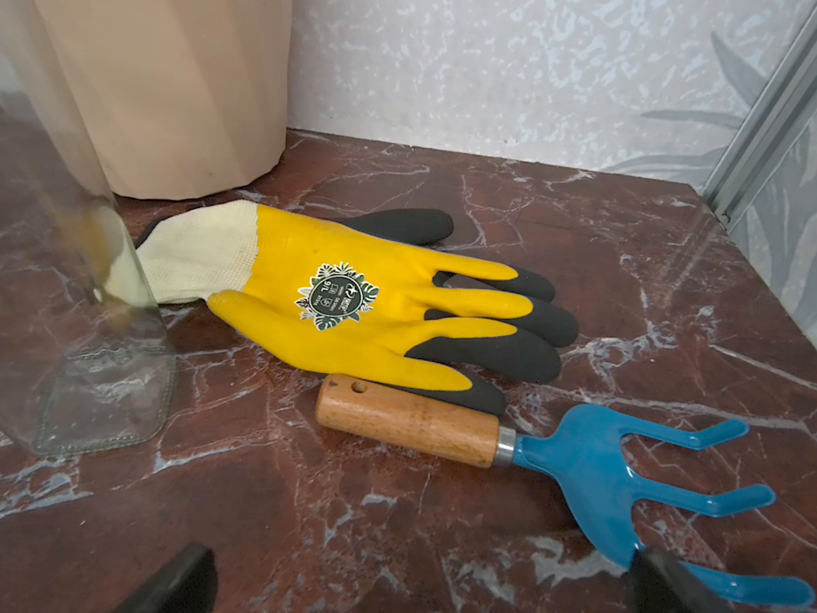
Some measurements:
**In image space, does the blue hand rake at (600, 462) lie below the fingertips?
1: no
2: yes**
1

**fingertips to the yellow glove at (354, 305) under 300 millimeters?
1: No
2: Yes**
2

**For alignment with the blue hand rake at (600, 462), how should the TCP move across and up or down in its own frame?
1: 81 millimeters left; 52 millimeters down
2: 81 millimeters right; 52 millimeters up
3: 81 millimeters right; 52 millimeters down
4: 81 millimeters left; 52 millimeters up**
3

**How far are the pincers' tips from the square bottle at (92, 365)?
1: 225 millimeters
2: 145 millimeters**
2

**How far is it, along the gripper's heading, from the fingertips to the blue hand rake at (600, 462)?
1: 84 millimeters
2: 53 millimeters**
1

